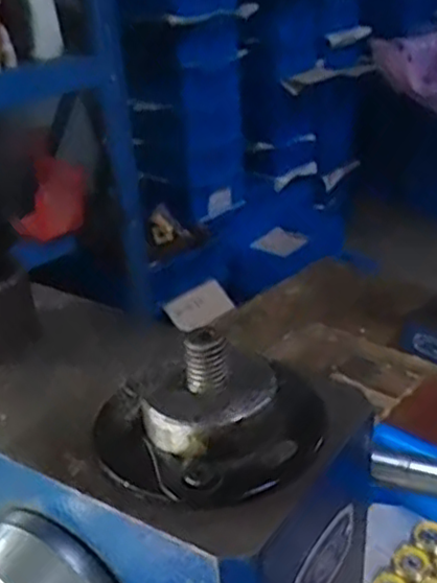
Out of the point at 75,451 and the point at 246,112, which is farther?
the point at 246,112

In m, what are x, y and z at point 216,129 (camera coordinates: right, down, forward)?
(0.002, -0.428, 1.934)

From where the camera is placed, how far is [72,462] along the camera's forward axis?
0.163 m

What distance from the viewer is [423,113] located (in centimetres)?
238.8

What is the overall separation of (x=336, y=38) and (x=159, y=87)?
711mm

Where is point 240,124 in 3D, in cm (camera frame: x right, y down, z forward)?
(7.0, -46.7, 205.0)

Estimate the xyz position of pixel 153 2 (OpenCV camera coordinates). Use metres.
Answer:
(-0.139, -0.641, 1.670)

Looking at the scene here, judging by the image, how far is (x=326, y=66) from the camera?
221.1cm

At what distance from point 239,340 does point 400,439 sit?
0.457 meters

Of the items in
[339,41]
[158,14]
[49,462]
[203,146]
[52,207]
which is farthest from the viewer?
[339,41]

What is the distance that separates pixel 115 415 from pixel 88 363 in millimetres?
32

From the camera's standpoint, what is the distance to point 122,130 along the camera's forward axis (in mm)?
1402

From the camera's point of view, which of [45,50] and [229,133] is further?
[229,133]

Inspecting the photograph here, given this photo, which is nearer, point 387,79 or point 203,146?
point 203,146

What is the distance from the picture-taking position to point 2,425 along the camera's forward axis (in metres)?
0.178

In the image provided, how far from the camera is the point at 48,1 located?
129.7 cm

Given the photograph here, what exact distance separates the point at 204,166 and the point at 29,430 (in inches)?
70.27

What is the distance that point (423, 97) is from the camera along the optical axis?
94.74 inches

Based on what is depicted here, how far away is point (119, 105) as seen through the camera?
1.389 metres

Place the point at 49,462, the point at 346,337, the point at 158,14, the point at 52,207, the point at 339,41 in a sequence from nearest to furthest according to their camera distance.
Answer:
1. the point at 49,462
2. the point at 346,337
3. the point at 52,207
4. the point at 158,14
5. the point at 339,41

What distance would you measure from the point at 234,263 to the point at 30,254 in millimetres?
735

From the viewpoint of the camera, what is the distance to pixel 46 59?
134.5cm

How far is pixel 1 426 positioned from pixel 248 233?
1851 mm
